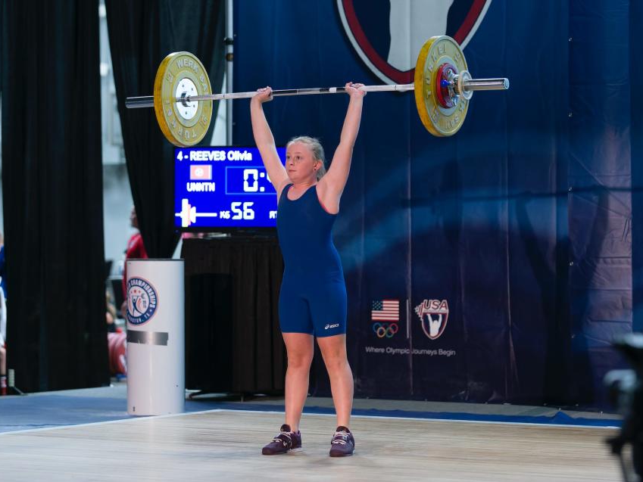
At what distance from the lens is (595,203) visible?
9523mm

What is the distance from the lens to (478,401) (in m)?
10.1

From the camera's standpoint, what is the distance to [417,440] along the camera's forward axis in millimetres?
7722

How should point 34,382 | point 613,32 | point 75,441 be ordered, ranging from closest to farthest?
point 75,441 < point 613,32 < point 34,382

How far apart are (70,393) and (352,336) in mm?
2054

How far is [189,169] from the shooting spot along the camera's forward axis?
10453mm

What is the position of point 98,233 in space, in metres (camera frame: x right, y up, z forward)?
(-1.45, 0.05, 12.01)

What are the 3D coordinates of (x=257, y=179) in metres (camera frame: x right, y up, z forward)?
(-0.36, 0.34, 10.25)

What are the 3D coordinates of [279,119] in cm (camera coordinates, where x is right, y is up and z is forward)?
(-25, 73, 1112)

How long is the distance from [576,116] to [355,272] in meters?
1.78

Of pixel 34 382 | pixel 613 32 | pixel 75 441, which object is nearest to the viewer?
pixel 75 441

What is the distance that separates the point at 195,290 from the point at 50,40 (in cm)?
203

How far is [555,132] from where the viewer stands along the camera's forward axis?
32.3ft

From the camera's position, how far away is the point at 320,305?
683cm

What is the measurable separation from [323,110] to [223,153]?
0.86 meters

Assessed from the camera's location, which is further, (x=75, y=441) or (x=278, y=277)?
(x=278, y=277)

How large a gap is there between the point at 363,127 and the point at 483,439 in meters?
3.35

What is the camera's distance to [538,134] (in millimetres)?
9912

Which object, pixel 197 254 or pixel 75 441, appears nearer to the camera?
pixel 75 441

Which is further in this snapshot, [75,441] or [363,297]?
[363,297]

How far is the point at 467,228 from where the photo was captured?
10.2 m

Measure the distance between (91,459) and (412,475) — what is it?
4.28ft

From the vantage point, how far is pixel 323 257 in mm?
6850
